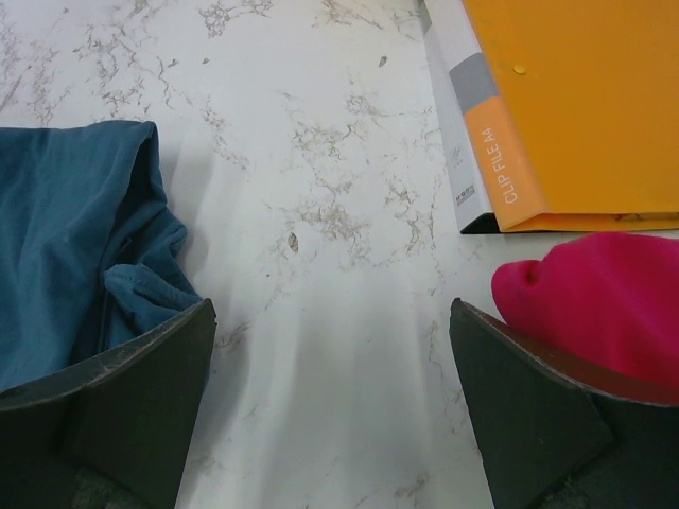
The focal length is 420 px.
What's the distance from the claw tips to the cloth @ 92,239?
around 120 mm
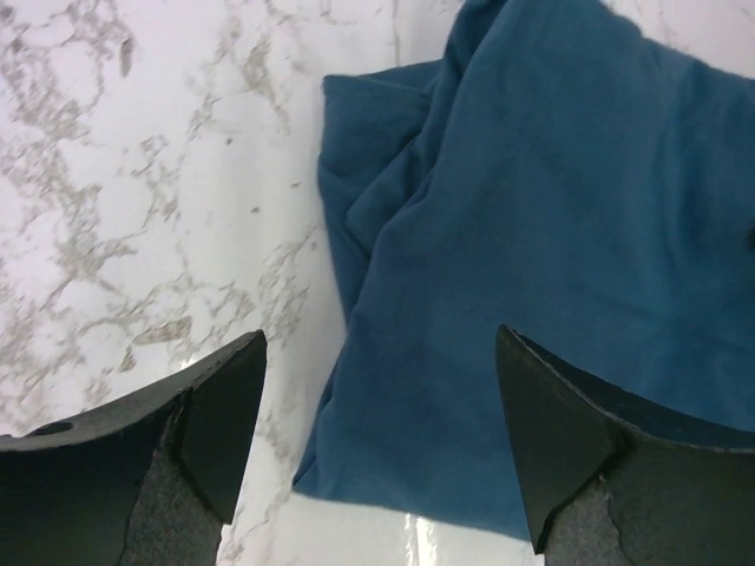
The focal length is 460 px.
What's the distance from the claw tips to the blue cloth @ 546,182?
around 115 mm
